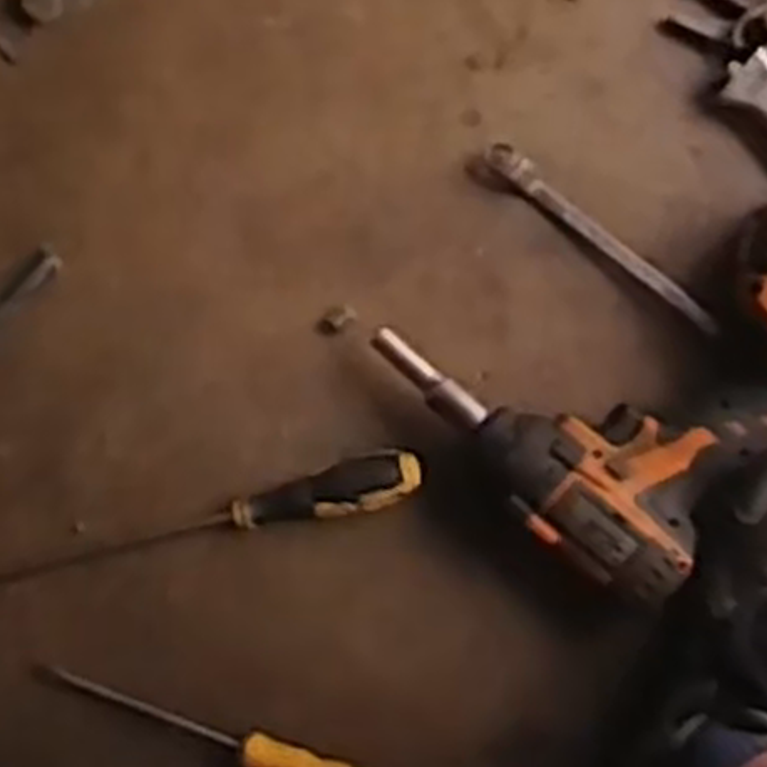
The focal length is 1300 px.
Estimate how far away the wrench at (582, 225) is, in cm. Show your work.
Edges: (477, 154), (719, 327)
Real size across the view ≈ 16.8 cm
Size in the image = sqrt((719 - 477)^2 + (327 - 154)^2) = 297 px
Distance from the camera = focal length * real size / size in the image = 1300 * 16.8 / 297 = 73.5 cm
